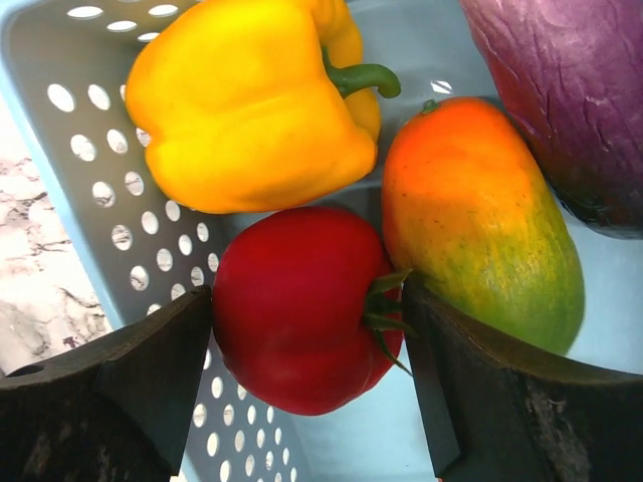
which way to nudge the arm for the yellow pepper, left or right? Left.
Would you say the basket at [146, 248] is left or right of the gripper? Left.
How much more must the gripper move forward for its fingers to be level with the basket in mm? 7 mm.
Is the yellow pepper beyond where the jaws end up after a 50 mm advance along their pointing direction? No.
